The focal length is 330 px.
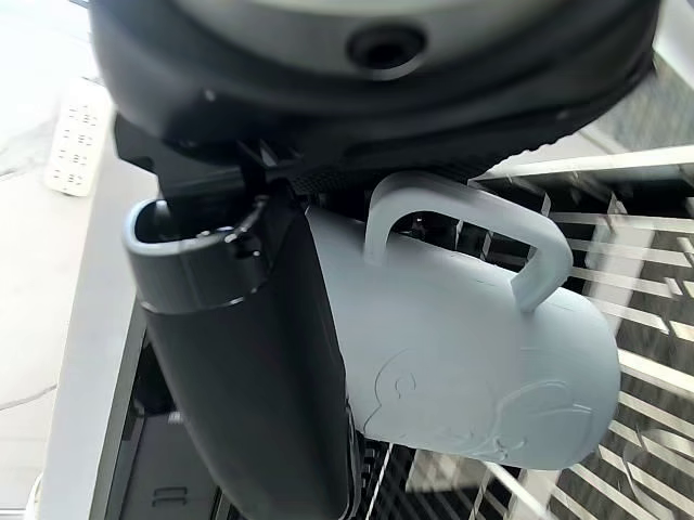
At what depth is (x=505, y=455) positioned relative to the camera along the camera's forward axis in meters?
0.108

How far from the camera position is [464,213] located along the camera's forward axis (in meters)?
0.080

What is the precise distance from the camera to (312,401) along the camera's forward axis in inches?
2.58

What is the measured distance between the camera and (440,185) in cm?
7.8

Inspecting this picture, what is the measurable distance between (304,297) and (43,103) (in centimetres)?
81.9

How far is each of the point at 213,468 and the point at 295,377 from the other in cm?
2.7

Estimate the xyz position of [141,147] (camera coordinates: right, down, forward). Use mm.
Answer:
(-33, -20, 52)

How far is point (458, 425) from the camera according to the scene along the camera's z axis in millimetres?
103

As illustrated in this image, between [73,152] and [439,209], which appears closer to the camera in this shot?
[439,209]

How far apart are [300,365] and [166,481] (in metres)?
0.348

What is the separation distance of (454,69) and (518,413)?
10.2 centimetres

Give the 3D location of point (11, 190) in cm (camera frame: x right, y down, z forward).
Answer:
(-63.0, -15.2, 59.6)

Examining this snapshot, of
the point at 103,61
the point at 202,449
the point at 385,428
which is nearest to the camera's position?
the point at 103,61

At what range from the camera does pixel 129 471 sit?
0.292m

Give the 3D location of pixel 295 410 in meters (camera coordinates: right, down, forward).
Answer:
(-0.010, 0.027, 0.063)

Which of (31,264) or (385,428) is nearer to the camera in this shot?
(385,428)

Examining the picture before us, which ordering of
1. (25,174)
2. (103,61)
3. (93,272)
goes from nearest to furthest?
(103,61), (93,272), (25,174)

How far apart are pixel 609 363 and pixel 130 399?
1.085 ft

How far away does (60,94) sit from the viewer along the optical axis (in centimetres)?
58.4

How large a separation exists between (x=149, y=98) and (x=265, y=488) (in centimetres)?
7.5

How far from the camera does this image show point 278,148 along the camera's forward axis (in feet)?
0.175

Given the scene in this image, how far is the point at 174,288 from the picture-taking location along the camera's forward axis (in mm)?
50

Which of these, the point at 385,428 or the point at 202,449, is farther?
the point at 385,428
